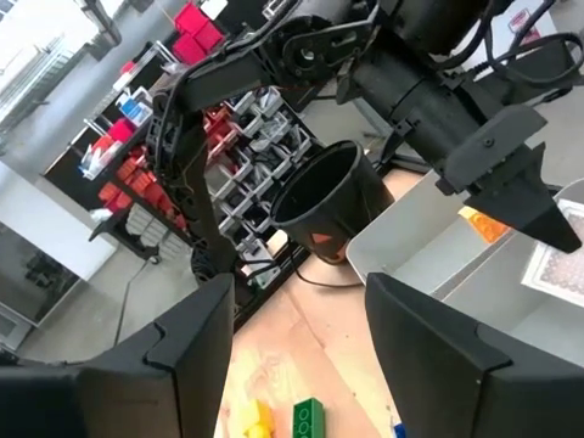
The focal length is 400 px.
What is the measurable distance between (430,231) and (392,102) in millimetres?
268

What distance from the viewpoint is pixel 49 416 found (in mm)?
34

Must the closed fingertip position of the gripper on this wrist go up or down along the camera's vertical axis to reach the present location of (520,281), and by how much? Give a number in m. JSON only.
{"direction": "down", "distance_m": 0.041}

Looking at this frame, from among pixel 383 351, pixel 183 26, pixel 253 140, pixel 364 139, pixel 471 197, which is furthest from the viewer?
pixel 364 139

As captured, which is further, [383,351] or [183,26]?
[183,26]

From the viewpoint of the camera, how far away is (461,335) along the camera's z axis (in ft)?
0.230

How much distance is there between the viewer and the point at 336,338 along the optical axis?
543mm

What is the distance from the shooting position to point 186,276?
11.607 ft

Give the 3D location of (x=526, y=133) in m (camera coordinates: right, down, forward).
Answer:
(0.125, -0.046, 0.221)

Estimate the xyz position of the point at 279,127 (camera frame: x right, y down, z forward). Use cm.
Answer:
(-7.9, -53.5, 230.3)

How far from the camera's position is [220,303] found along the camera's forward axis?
0.274ft

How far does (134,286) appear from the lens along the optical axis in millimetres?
4499

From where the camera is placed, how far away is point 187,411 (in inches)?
2.47

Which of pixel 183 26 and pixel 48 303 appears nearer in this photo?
pixel 183 26

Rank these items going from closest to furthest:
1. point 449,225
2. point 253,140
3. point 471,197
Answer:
1. point 471,197
2. point 449,225
3. point 253,140

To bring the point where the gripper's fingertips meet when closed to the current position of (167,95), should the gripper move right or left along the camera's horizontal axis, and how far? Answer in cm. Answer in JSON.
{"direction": "left", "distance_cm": 13.4}

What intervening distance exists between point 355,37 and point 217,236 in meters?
0.433

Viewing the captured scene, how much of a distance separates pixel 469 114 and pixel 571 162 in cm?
159.6

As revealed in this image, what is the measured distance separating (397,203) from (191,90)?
11.22 inches

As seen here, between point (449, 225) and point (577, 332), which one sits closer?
point (577, 332)

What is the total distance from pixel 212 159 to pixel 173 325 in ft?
7.431

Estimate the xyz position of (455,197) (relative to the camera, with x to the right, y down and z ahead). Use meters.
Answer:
(0.208, -0.027, 0.519)

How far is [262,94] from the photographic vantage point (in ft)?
7.263

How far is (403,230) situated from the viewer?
0.525 metres

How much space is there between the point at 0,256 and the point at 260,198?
396.4 cm

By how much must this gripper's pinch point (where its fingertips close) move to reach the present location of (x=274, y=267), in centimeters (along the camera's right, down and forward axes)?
(-3.7, 7.3, 64.4)

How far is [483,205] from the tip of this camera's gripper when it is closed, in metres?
0.215
